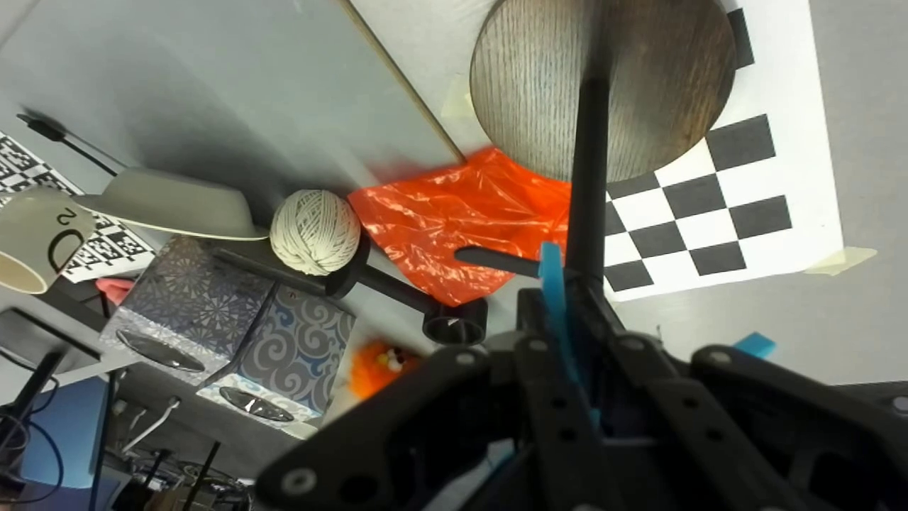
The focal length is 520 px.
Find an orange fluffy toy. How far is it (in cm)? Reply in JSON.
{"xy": [383, 360], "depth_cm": 68.1}
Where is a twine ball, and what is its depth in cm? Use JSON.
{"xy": [316, 222], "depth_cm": 45.1}
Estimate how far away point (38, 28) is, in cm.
41.6
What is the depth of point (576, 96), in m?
0.34
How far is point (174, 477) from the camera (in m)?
4.48
